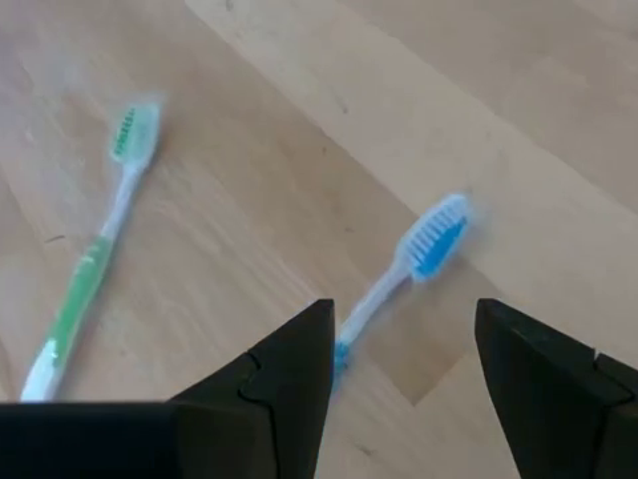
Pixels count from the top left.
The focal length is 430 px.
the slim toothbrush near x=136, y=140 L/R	left
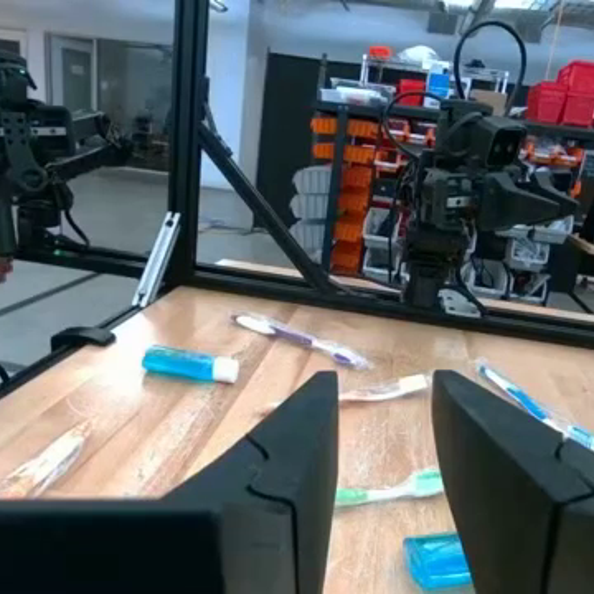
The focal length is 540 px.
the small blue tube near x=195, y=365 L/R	left
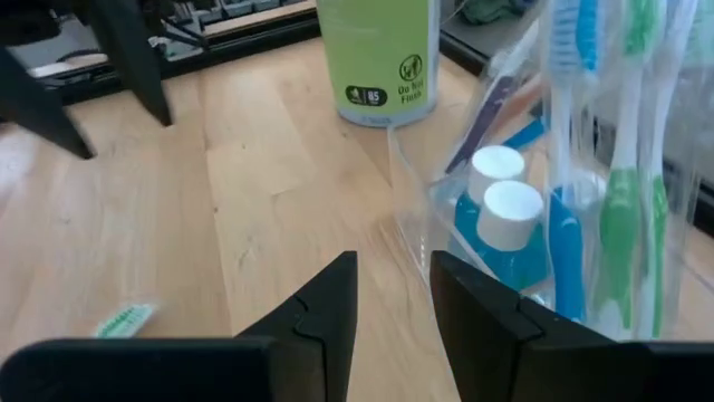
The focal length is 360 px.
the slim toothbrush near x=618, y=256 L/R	right
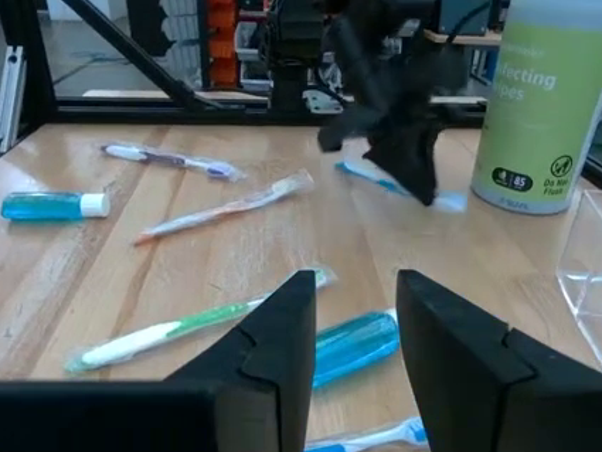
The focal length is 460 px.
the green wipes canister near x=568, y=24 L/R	right
